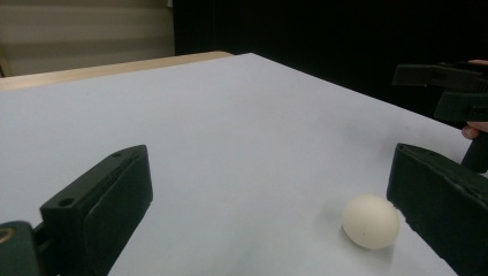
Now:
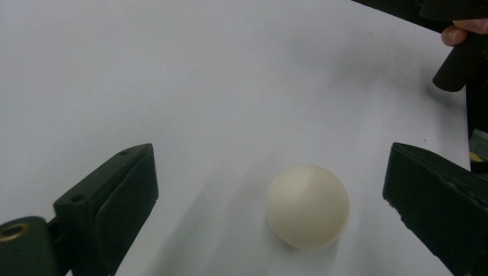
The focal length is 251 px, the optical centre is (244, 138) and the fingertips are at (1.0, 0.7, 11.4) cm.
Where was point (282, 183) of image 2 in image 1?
[355, 203]
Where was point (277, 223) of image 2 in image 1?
[352, 224]
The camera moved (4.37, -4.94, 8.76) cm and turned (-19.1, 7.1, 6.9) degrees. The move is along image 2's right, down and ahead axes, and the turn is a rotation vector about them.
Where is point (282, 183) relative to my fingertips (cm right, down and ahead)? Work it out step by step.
Same point in image 1: (355, 203)
Lens distortion: small
Corrected for the turn = (355, 203) rotated by (19.1, -7.1, -6.9) degrees = (319, 106)
Shift in y = 106 - 183 = -77 px
Pixels from centre = 106 - 138 = -32 px
Depth = (focal length * move down - pixels from centre * move ahead) / shift = (251 * (-4.94) - (-32) * 8.76) / (-77) = (-1239.94 - (-280.32)) / (-77) = -959.62 / (-77) = 12.5 cm
Right of the camera = (x - centre x) * depth / focal length = (282 - 244) * 12.5 / 251 = 1.9 cm
Down from the camera = (y - centre y) * depth / focal length = (183 - 138) * 12.5 / 251 = 2.2 cm
Offset = (right, down, depth) - fingertips = (1.9, 2.2, 12.5) - (1.0, 0.7, 11.4) = (0.9, 1.5, 1.1) cm
Would the fingertips close on that exact spot? maybe
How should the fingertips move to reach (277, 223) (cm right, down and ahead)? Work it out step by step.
Same point in image 1: (352, 224)
Lens distortion: small
Corrected for the turn = (352, 224) rotated by (19.1, -7.1, -6.9) degrees = (317, 125)
Shift in y = 125 - 223 = -98 px
Pixels from centre = 125 - 138 = -13 px
Depth = (focal length * move down - pixels from centre * move ahead) / shift = (251 * (-4.94) - (-13) * 8.76) / (-98) = (-1239.94 - (-113.88)) / (-98) = -1126.06 / (-98) = 11.5 cm
Right of the camera = (x - centre x) * depth / focal length = (277 - 244) * 11.5 / 251 = 1.5 cm
Down from the camera = (y - centre y) * depth / focal length = (223 - 138) * 11.5 / 251 = 3.9 cm
Offset = (right, down, depth) - fingertips = (1.5, 3.9, 11.5) - (1.0, 0.7, 11.4) = (0.5, 3.2, 0.1) cm
Would the fingertips close on that exact spot? no
